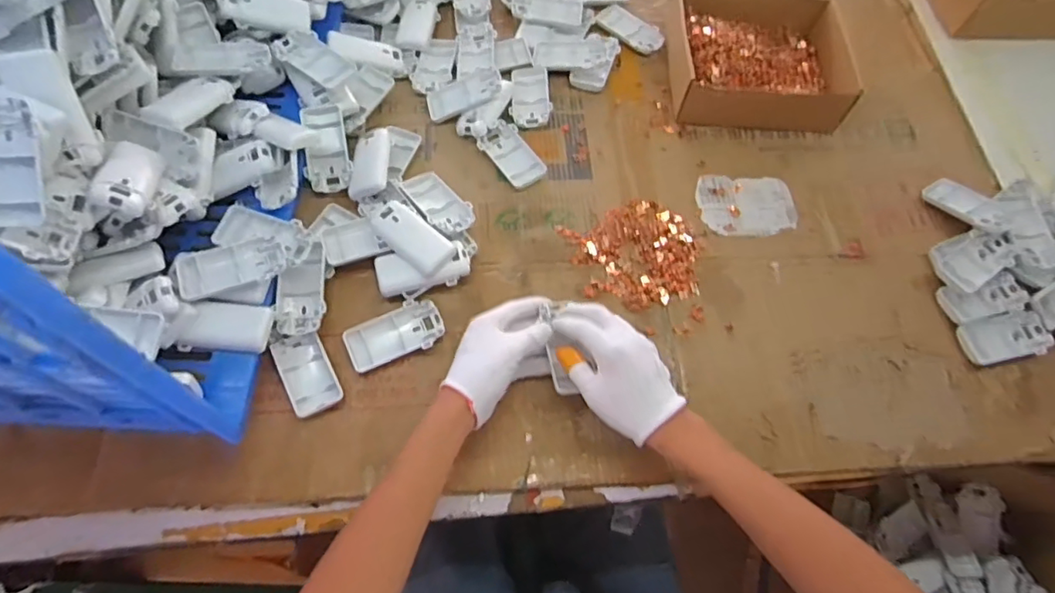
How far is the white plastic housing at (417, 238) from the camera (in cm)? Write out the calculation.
Edge pixels: (375, 208), (444, 266)
Real size ~ 9.4 cm
Size in the image = sqrt((444 - 375)**2 + (266 - 208)**2) = 90 px
Focal length ~ 580 px
Distance = focal length * real size / size in the image = 580 * 9.4 / 90 = 60.6 cm
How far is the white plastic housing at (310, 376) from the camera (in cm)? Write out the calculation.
Edge pixels: (292, 337), (322, 411)
Real size ~ 7.9 cm
Size in the image = sqrt((322 - 292)**2 + (411 - 337)**2) = 80 px
Distance = focal length * real size / size in the image = 580 * 7.9 / 80 = 57.3 cm
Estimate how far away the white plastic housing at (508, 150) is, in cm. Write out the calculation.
Edge pixels: (490, 129), (537, 182)
Real size ~ 8.4 cm
Size in the image = sqrt((537 - 490)**2 + (182 - 129)**2) = 71 px
Distance = focal length * real size / size in the image = 580 * 8.4 / 71 = 68.6 cm
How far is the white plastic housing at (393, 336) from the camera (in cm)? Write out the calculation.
Edge pixels: (347, 352), (441, 315)
Real size ~ 10.2 cm
Size in the image = sqrt((441 - 347)**2 + (352 - 315)**2) = 101 px
Distance = focal length * real size / size in the image = 580 * 10.2 / 101 = 58.6 cm
